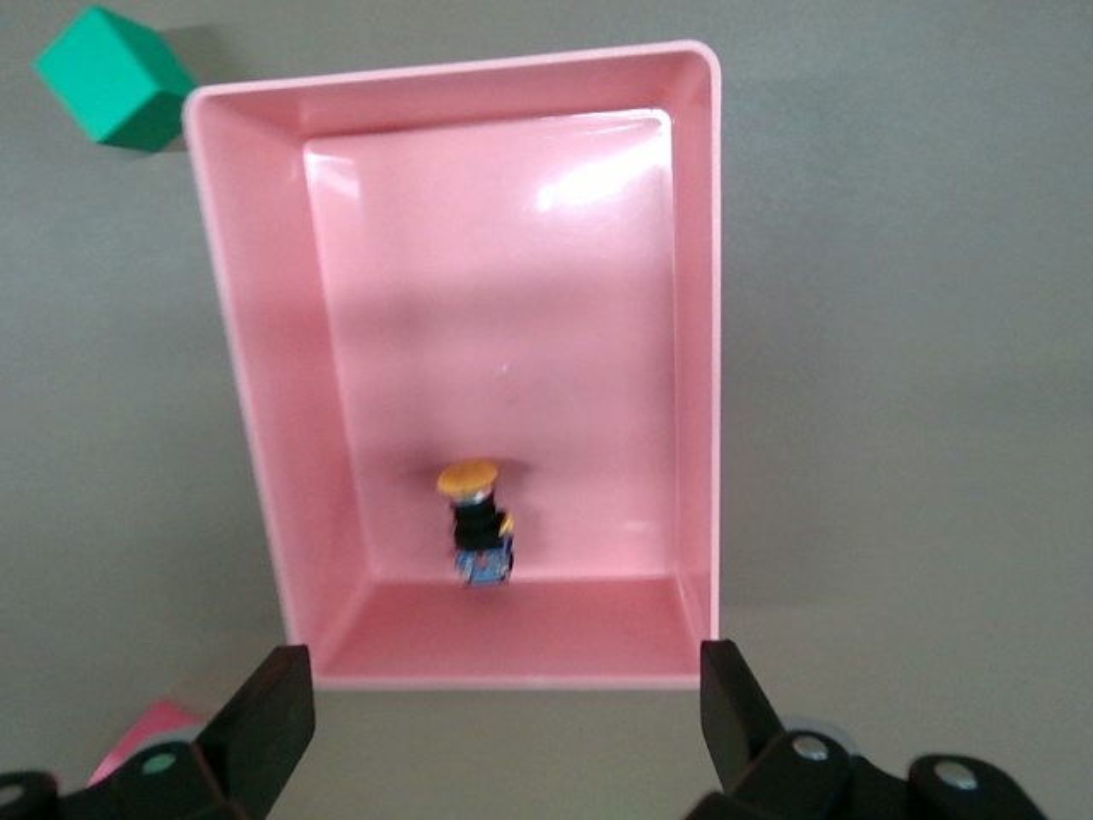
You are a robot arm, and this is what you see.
Estimate the pink plastic tray at pixel 468,269's real width, not how big it looks in the image. A rough figure will do. -> 24 cm
What is the depth value of the pink plastic tray at pixel 468,269? A rough figure will do. -> 41 cm
Calculate the distance from the green cube at pixel 111,69 to the pink plastic tray at pixel 468,269. A rough figure will do. -> 21 cm
